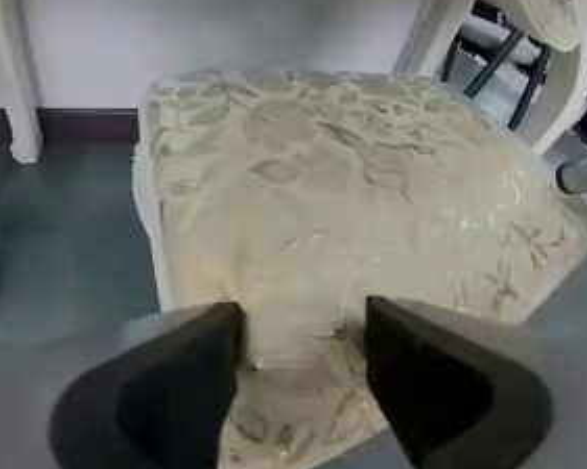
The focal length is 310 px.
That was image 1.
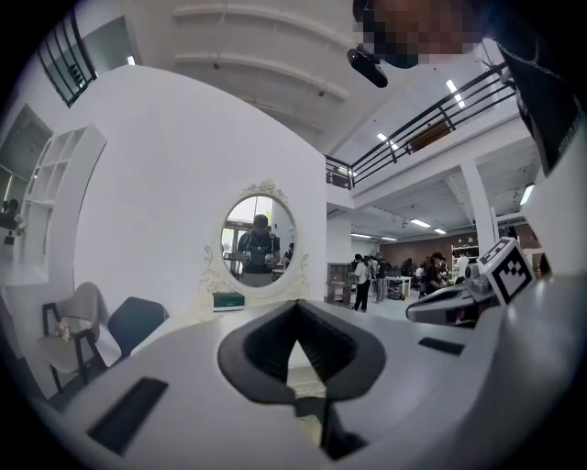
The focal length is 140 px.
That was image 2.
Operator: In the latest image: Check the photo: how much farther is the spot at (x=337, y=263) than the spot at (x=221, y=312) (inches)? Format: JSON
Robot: {"estimate_in": 113.8}
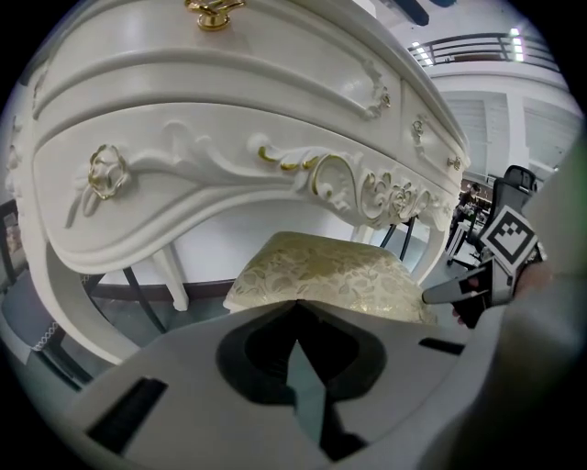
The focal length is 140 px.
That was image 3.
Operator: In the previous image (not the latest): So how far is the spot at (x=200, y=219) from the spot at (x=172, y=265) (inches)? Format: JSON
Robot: {"estimate_in": 11.7}
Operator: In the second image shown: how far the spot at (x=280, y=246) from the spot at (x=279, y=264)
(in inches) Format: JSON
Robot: {"estimate_in": 4.1}
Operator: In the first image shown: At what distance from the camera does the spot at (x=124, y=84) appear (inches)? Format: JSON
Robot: {"estimate_in": 23.8}
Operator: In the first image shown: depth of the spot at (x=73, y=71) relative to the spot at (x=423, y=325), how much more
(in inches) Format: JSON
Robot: {"estimate_in": 18.0}
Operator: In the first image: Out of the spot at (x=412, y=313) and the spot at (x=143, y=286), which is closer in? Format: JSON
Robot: {"estimate": "spot at (x=412, y=313)"}
